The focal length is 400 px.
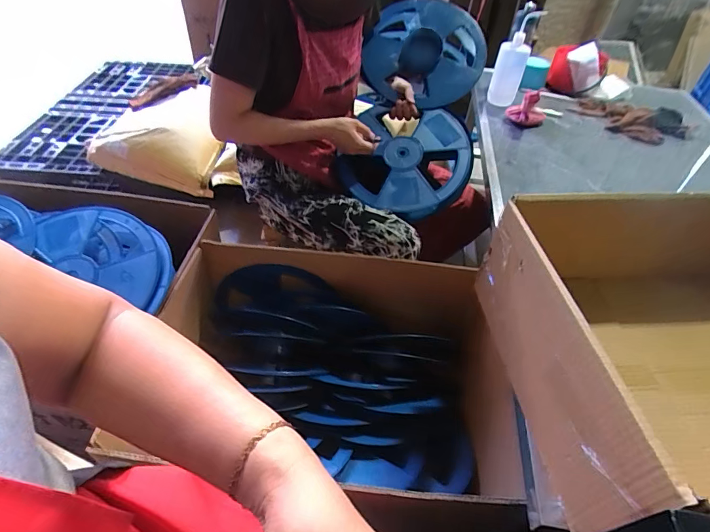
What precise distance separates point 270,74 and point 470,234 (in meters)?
0.656

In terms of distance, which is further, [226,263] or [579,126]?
[579,126]

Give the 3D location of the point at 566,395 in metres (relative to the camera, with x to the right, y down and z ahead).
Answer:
(0.246, 0.150, 0.469)

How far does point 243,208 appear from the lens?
141.0cm

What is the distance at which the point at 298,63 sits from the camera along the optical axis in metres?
0.861

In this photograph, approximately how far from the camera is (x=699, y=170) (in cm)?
119.6

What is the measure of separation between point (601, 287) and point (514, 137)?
0.656 m

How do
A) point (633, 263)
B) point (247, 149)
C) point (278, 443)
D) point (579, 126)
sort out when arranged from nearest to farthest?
point (278, 443)
point (633, 263)
point (247, 149)
point (579, 126)

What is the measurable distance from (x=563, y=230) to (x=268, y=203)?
0.675 m

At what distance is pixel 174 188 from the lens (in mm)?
1457

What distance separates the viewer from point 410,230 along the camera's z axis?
89.0 centimetres

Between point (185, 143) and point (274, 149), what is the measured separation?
584 millimetres

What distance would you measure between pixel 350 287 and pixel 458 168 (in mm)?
406

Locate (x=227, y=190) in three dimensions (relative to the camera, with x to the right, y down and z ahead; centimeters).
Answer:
(-44.2, -26.0, 140.0)

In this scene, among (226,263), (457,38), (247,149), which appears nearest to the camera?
(226,263)

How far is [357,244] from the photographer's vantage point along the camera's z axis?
2.967ft

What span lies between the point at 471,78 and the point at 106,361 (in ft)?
3.474

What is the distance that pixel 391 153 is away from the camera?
1012mm

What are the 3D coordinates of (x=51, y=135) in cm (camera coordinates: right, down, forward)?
(-122.1, -52.6, 162.3)

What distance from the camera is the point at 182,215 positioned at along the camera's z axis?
0.964 metres

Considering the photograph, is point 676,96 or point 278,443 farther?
point 676,96

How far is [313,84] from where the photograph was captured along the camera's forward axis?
91.2cm

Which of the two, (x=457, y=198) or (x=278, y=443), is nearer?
(x=278, y=443)
